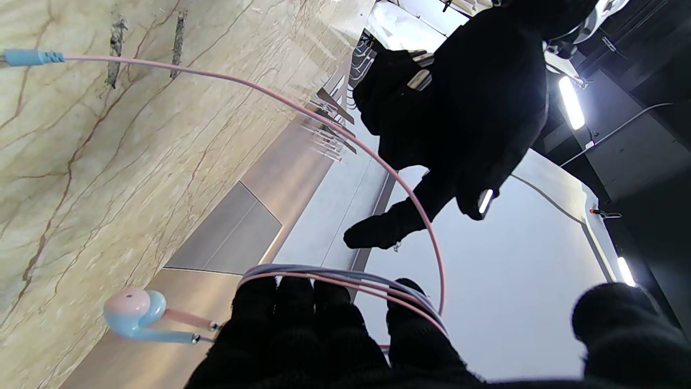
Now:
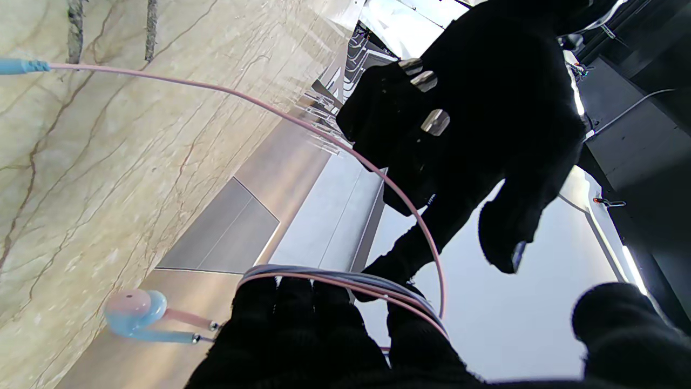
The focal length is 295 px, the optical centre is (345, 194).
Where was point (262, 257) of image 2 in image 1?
[265, 259]
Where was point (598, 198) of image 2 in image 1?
[594, 209]
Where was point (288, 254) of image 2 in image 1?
[289, 257]
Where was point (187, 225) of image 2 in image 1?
[194, 226]
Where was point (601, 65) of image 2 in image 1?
[602, 77]
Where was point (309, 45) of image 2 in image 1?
[316, 56]
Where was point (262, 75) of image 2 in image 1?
[271, 85]
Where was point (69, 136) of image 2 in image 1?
[101, 146]
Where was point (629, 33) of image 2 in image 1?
[629, 47]
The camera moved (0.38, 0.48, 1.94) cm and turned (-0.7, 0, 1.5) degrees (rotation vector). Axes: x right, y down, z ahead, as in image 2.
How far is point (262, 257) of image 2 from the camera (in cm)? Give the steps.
In image 1: (265, 259)
Lens distortion: small
Corrected for the turn = (265, 259) rotated by (0.7, 0, -1.5) degrees = (267, 257)
Disparity in x = 267 - 262 = 5 px, too small to triangulate
Depth by eye: about 52.3 cm
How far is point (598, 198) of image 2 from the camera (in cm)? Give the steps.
In image 1: (594, 209)
Lens distortion: small
Corrected for the turn = (594, 209) rotated by (0.7, 0, -1.5) degrees = (594, 199)
Disparity in x = 594 - 598 = -4 px, too small to triangulate
Depth by eye: about 125.8 cm
